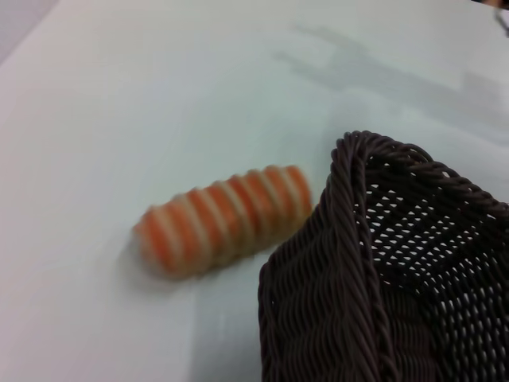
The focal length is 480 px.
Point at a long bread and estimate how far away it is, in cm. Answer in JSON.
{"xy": [222, 219], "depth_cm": 38.9}
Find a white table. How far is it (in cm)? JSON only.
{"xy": [119, 95], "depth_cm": 50.7}
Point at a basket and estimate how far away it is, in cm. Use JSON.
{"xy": [382, 263], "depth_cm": 38.0}
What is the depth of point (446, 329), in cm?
36.7
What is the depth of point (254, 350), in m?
0.371
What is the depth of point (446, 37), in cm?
62.8
